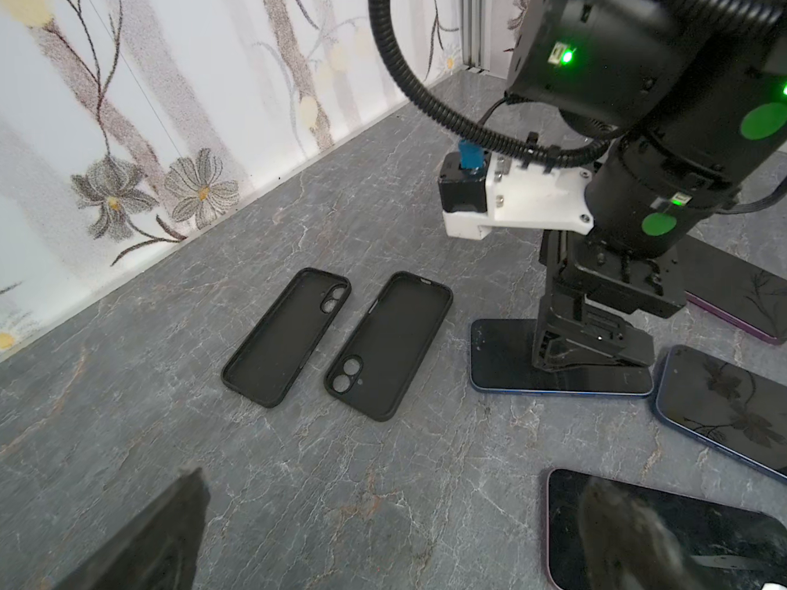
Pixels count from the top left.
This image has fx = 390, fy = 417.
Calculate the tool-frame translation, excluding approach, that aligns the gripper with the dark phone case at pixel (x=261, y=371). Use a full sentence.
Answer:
The in-plane displacement from the gripper axis to the dark phone case at pixel (x=261, y=371) amounts to 0.127 meters to the left and 0.171 meters down.
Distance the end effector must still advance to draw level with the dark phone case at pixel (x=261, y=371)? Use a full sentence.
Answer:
Along the tool axis, the dark phone case at pixel (x=261, y=371) sits beyond the tool tip by 0.244 meters.
